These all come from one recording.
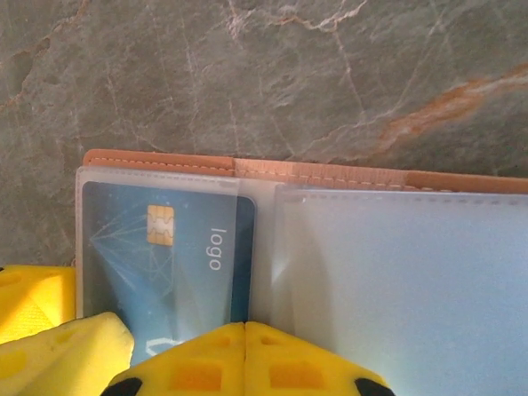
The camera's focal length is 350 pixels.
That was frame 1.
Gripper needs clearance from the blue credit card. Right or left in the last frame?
right

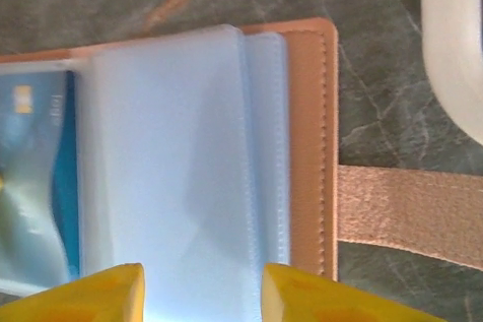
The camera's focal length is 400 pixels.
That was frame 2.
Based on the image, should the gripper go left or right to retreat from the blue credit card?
right

